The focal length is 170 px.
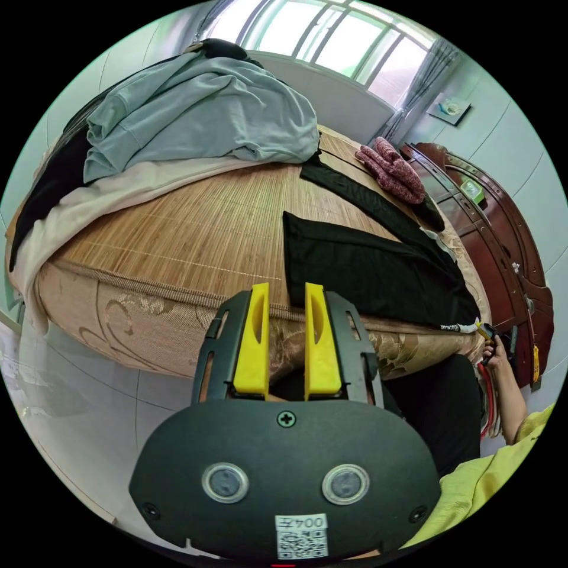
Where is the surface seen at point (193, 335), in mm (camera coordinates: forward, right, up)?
(166, -103, -52)

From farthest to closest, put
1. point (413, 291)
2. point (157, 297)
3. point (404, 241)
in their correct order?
point (404, 241), point (413, 291), point (157, 297)

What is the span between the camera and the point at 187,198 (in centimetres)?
23.1

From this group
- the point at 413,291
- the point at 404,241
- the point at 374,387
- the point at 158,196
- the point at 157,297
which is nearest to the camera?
the point at 374,387

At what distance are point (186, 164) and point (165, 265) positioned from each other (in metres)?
0.25

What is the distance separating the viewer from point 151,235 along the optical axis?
0.18 metres

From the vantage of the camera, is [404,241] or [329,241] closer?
[329,241]

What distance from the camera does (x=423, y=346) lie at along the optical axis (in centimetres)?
27.6

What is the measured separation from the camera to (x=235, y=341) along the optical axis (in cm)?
7.8

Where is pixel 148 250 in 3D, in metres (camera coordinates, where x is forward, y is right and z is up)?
(0.170, -0.178, 0.050)

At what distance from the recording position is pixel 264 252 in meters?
0.23

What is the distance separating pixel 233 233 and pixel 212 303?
0.11 m

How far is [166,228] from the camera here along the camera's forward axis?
0.19m

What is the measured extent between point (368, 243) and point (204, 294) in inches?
12.92

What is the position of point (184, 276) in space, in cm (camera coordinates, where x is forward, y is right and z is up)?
(17.5, -11.9, 1.6)

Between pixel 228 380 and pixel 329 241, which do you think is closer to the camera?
pixel 228 380

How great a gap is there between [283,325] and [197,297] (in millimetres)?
104

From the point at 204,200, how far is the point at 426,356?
567mm

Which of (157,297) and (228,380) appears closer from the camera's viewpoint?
(228,380)

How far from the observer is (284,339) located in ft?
0.64

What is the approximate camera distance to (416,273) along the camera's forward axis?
0.36 m

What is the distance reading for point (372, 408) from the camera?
46 millimetres

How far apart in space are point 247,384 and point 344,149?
1195 mm
